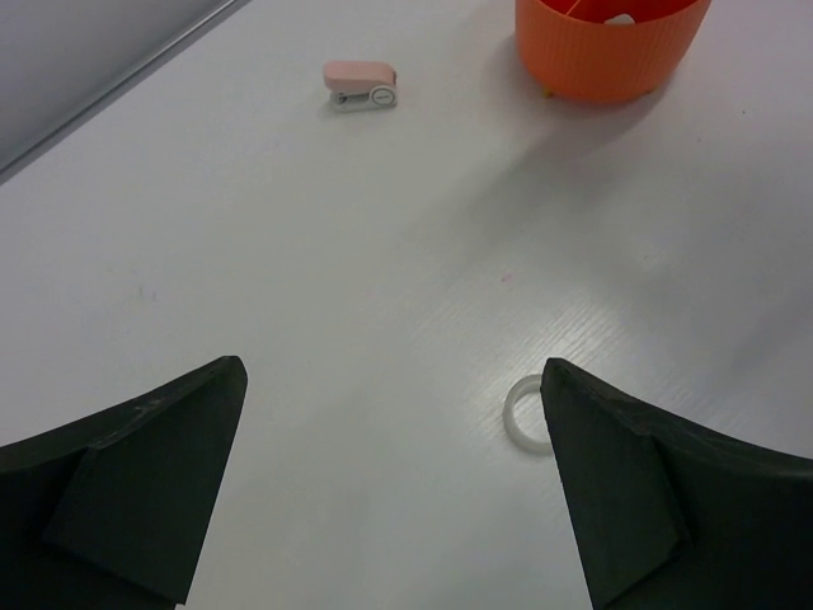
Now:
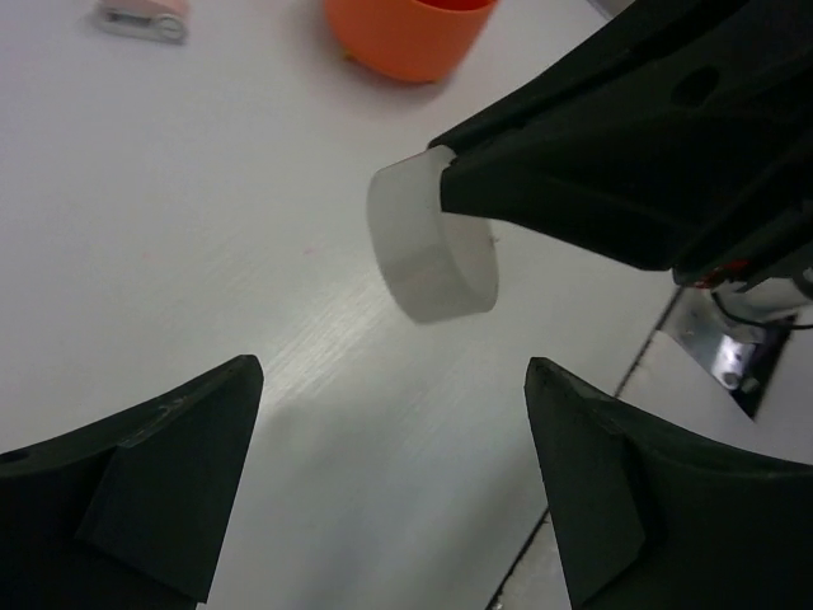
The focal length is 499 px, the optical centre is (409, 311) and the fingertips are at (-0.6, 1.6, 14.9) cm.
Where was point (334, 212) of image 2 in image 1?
[533, 240]
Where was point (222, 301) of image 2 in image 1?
[429, 331]
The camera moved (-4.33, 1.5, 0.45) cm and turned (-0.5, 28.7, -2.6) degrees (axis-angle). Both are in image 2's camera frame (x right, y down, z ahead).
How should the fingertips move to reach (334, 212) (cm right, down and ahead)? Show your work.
Same point in image 1: (533, 240)
Lens distortion: small
Without the rotation = (533, 240) rotated by (0.5, -28.7, 2.6) degrees = (281, 235)
Disparity in x = 281 - 334 = -53 px
Pixels from centre = 281 - 409 = -128 px
Depth = (focal length * move right - pixels from centre * move ahead) / disparity = (499 * (-4.33) - (-128) * 0.45) / (-53) = (-2160.67 - (-57.6)) / (-53) = -2103.07 / (-53) = 39.7 cm
Right of the camera = (x - centre x) * depth / focal length = (334 - 409) * 39.7 / 499 = -6.0 cm
Down from the camera = (y - centre y) * depth / focal length = (212 - 311) * 39.7 / 499 = -7.9 cm
From the fingertips = (right, down, depth) - fingertips = (-6.0, -7.9, 39.7) - (-0.6, 1.6, 14.9) = (-5.4, -9.5, 24.8) cm
If I closed now, would that point be between the fingertips? no
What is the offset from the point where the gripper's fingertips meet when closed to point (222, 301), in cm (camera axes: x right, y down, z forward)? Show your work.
Same point in image 1: (429, 331)
Lens distortion: small
Without the rotation = (429, 331) rotated by (0.5, -28.7, 2.6) degrees = (160, 323)
Disparity in x = 160 - 222 = -62 px
Pixels from centre = 160 - 409 = -249 px
Depth = (focal length * move right - pixels from centre * move ahead) / disparity = (499 * (-4.33) - (-249) * 0.45) / (-62) = (-2160.67 - (-112.05)) / (-62) = -2048.62 / (-62) = 33.0 cm
Right of the camera = (x - centre x) * depth / focal length = (222 - 409) * 33.0 / 499 = -12.4 cm
Down from the camera = (y - centre y) * depth / focal length = (301 - 311) * 33.0 / 499 = -0.7 cm
From the fingertips = (right, down, depth) - fingertips = (-12.4, -0.7, 33.0) - (-0.6, 1.6, 14.9) = (-11.8, -2.3, 18.1) cm
If I closed now, would that point be between the fingertips? no
